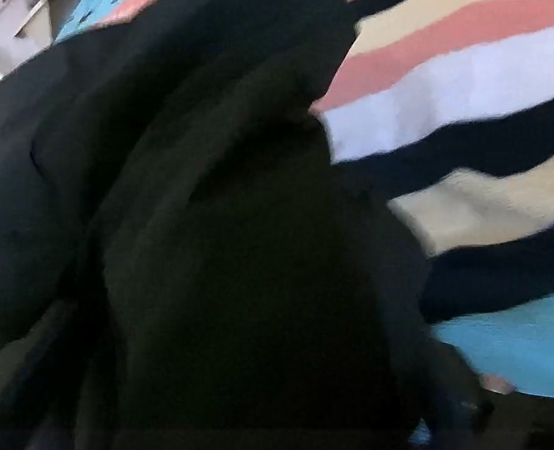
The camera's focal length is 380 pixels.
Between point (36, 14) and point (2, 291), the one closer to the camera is point (2, 291).
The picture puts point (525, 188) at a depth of 14.5 cm.
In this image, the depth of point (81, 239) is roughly 11.8 cm.
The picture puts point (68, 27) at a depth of 96.5 cm.
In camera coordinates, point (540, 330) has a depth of 10.9 cm.
